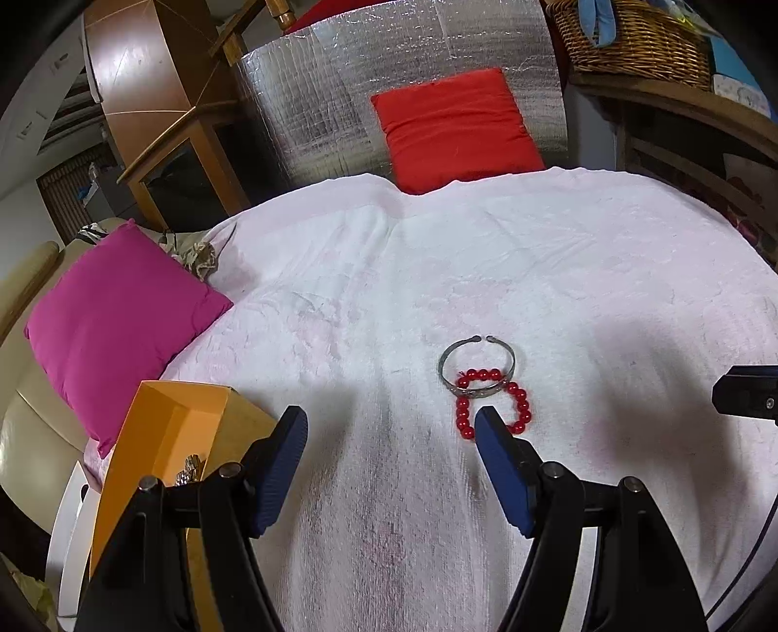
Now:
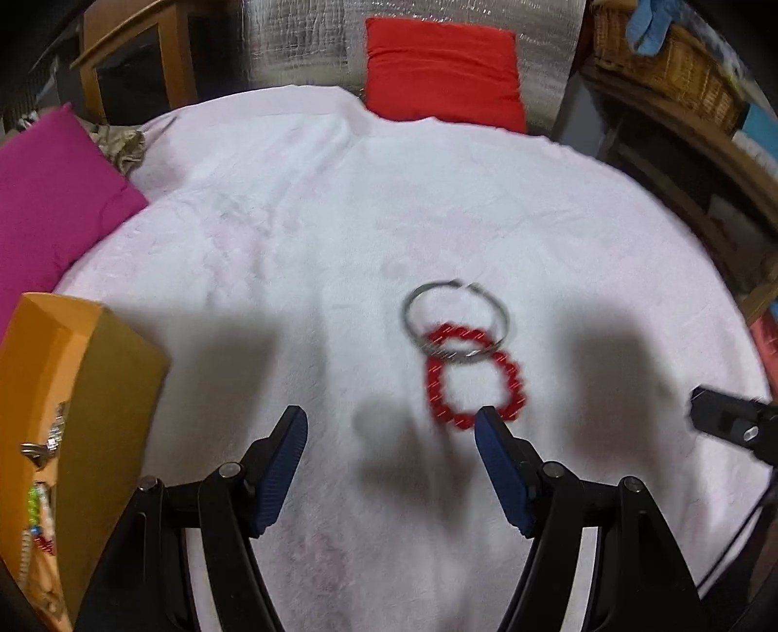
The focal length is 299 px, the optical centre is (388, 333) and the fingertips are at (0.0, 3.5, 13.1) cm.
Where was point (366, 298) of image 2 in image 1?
[413, 362]
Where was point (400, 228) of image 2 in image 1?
[433, 303]
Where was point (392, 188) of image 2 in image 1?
[424, 268]
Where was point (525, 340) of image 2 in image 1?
[532, 370]
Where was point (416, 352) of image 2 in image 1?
[449, 394]
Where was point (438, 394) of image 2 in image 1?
[465, 421]
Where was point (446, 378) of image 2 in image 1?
[470, 409]
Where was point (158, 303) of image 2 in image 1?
[261, 384]
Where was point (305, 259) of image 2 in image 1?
[367, 341]
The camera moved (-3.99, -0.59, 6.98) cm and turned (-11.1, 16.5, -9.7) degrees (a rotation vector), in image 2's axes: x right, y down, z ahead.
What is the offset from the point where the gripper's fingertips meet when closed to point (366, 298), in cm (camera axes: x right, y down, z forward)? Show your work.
In image 1: (413, 362)
Lens distortion: small
With the camera's turn undone = (413, 362) rotated by (11.1, -16.5, 9.7) degrees = (326, 300)
Disparity in x = 326 − 366 = -40 px
Pixels from centre = 326 − 388 = -62 px
Depth = (focal length × move right − pixels from centre × move ahead) / disparity = (299 × (-3.99) − (-62) × 6.98) / (-40) = (-1193.01 − (-432.76)) / (-40) = -760.25 / (-40) = 19.0 cm
Right of the camera = (x − centre x) × depth / focal length = (366 − 388) × 19.0 / 299 = -1.4 cm
Down from the camera = (y − centre y) × depth / focal length = (298 − 333) × 19.0 / 299 = -2.2 cm
From the fingertips = (right, down, depth) − fingertips = (-1.4, -2.2, 19.0) − (0.0, 3.5, 13.1) = (-1.4, -5.7, 5.9) cm
If I closed now, would that point be between the fingertips? no
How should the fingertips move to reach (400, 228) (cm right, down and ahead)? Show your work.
In image 1: (433, 303)
Lens distortion: small
With the camera's turn undone = (433, 303) rotated by (11.1, -16.5, 9.7) degrees = (356, 244)
Disparity in x = 356 − 400 = -44 px
Pixels from centre = 356 − 388 = -32 px
Depth = (focal length × move right − pixels from centre × move ahead) / disparity = (299 × (-3.99) − (-32) × 6.98) / (-44) = (-1193.01 − (-223.36)) / (-44) = -969.65 / (-44) = 22.0 cm
Right of the camera ≈ 0.9 cm
Down from the camera ≈ -8.1 cm
From the fingertips = (right, down, depth) − fingertips = (0.9, -8.1, 22.0) − (0.0, 3.5, 13.1) = (0.9, -11.6, 8.9) cm
If I closed now, would that point be between the fingertips? no
